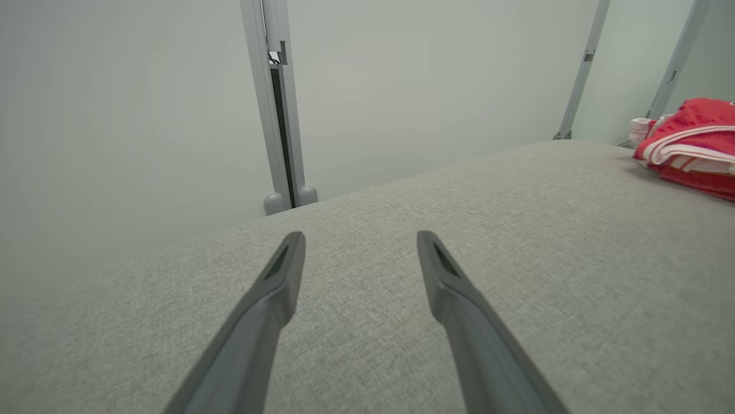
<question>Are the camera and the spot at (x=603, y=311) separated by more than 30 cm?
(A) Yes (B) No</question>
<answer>B</answer>
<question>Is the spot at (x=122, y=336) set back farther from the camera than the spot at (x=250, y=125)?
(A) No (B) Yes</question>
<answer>A</answer>
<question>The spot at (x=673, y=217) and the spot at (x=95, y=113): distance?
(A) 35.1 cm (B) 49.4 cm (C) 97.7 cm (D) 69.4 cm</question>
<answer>D</answer>
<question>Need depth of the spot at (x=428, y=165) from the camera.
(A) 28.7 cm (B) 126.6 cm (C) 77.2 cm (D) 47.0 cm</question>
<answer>C</answer>
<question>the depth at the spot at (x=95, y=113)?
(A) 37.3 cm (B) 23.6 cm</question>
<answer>A</answer>
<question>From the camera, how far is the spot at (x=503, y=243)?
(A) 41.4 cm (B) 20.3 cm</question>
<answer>B</answer>
